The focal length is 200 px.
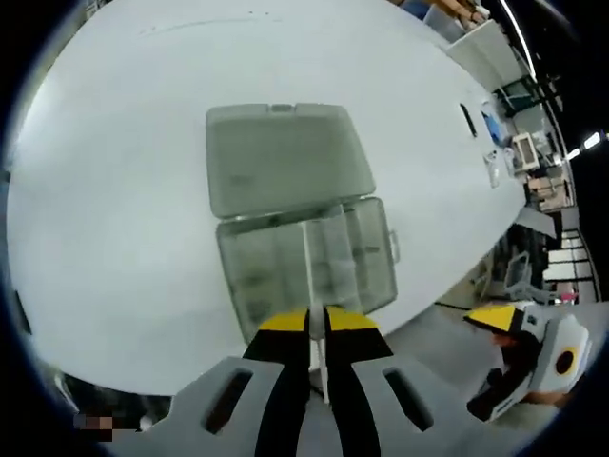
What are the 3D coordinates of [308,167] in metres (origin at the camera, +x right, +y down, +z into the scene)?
(-0.004, -0.056, 0.202)

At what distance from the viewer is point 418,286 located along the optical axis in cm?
27.9

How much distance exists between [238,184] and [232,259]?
74 millimetres

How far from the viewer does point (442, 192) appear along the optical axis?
320 mm

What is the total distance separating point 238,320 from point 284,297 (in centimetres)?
6.4

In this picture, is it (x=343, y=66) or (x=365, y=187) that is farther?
(x=343, y=66)

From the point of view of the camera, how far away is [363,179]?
0.210 meters

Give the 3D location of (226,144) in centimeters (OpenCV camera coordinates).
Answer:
(-8.3, -7.5, 17.3)

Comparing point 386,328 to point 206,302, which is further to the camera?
point 386,328

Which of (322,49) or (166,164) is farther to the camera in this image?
(322,49)

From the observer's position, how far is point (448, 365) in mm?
187

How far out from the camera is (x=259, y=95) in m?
0.213

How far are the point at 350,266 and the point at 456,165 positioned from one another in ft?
1.230

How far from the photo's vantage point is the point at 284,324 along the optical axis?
90 millimetres

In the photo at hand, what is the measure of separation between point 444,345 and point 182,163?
429 mm

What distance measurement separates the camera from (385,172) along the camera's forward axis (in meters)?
0.269

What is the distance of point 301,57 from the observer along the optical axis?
9.46 inches
